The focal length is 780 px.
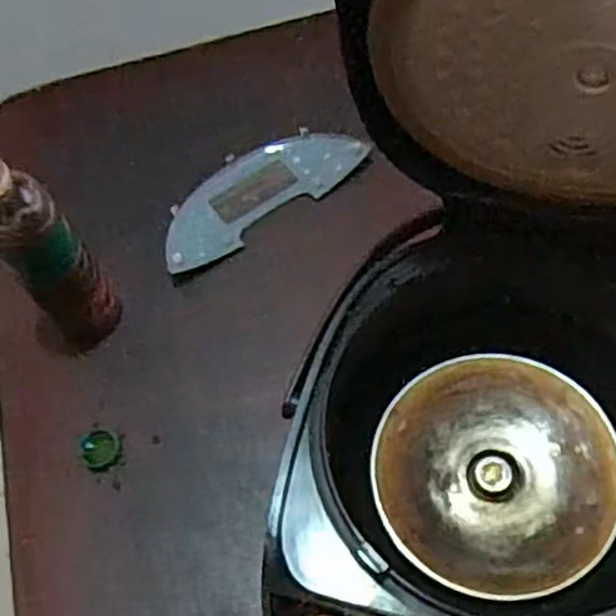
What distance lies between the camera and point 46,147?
2.660 ft

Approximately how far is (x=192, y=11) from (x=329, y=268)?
0.78 meters

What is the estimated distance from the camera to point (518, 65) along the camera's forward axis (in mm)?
417

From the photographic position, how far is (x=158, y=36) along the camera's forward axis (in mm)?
1331

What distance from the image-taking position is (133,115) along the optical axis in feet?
2.59

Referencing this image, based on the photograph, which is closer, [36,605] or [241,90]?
[36,605]

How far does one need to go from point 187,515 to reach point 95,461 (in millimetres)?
91

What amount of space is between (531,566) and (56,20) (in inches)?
43.76

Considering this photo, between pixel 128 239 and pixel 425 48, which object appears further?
pixel 128 239

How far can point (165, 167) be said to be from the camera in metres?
0.78

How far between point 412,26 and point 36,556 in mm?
474

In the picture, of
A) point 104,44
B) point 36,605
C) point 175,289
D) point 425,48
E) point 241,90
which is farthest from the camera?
point 104,44

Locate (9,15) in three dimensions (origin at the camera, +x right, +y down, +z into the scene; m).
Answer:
(-0.462, -0.452, 1.237)

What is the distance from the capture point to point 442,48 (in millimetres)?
416

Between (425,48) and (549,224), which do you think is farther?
(549,224)

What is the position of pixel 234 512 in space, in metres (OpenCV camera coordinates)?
(-0.059, 0.164, 0.629)

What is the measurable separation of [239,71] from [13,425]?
41.4 centimetres

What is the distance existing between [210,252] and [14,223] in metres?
0.21

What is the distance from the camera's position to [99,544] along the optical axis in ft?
2.02

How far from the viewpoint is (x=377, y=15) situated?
401mm

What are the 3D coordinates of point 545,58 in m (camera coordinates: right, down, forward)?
(0.124, -0.131, 0.409)

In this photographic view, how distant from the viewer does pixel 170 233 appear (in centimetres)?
75.0

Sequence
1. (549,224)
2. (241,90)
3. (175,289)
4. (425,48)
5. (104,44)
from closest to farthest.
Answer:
1. (425,48)
2. (549,224)
3. (175,289)
4. (241,90)
5. (104,44)
